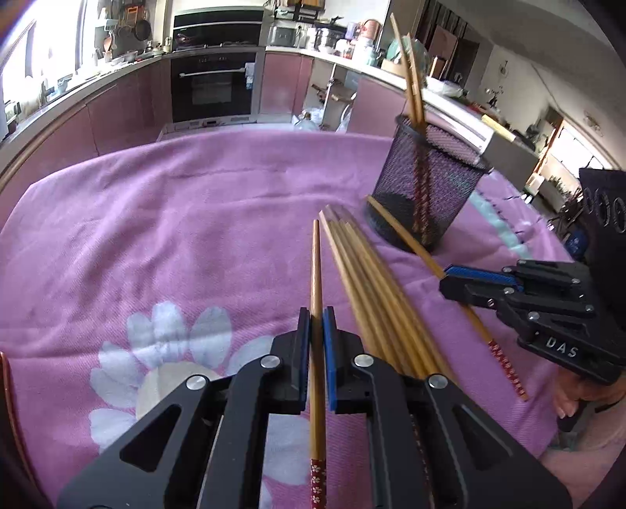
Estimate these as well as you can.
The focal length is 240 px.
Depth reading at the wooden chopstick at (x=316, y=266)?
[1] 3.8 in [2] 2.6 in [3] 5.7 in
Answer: [3] 5.7 in
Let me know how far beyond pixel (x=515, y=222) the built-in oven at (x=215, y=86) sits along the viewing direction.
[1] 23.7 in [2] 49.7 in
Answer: [2] 49.7 in
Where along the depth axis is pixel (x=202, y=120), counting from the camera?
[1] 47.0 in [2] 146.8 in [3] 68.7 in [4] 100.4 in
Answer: [3] 68.7 in
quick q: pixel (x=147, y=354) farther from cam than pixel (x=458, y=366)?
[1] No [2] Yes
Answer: [1] No
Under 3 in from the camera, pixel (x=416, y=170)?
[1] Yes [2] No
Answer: [2] No
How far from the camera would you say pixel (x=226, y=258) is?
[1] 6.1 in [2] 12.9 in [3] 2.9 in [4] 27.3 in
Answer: [1] 6.1 in
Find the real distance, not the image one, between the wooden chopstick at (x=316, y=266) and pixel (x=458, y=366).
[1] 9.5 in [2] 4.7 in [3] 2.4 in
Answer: [2] 4.7 in
